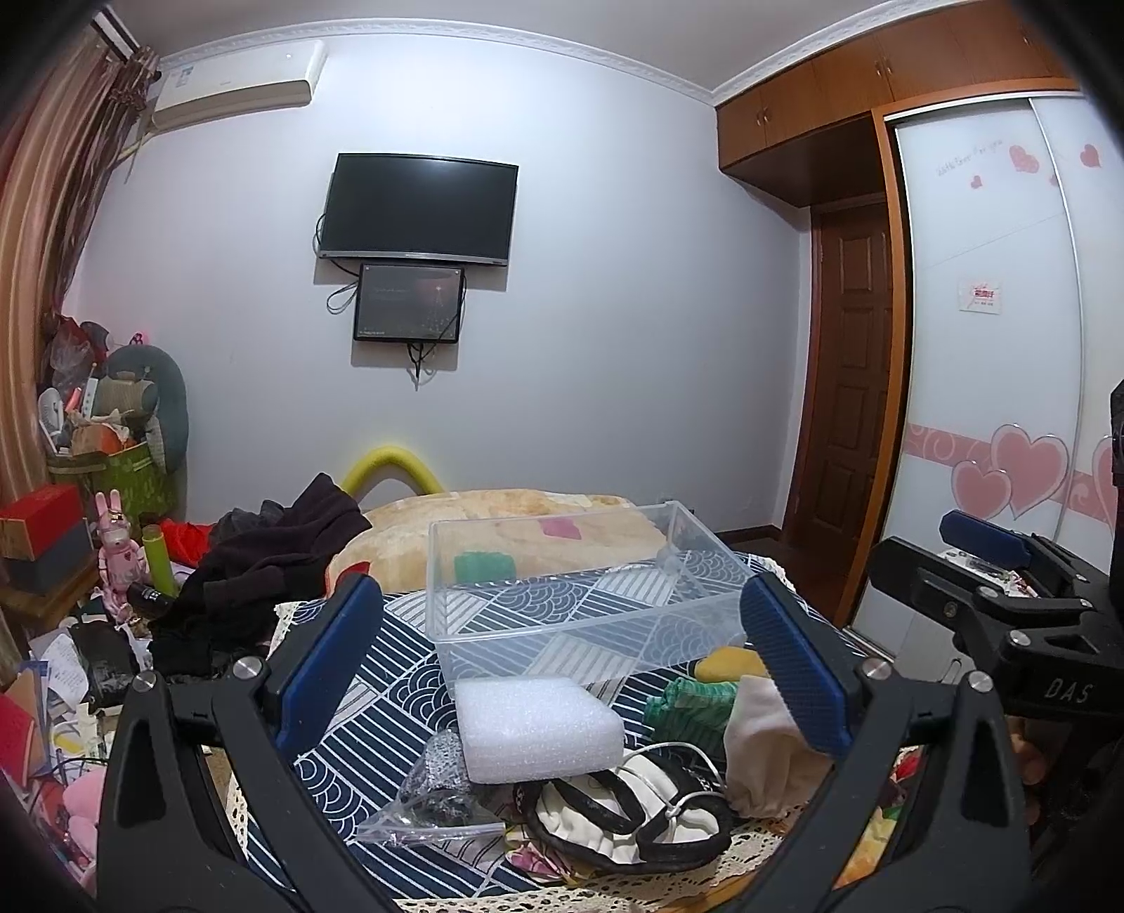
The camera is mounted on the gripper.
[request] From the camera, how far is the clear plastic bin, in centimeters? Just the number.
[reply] 40.5
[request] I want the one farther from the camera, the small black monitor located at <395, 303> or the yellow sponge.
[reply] small black monitor
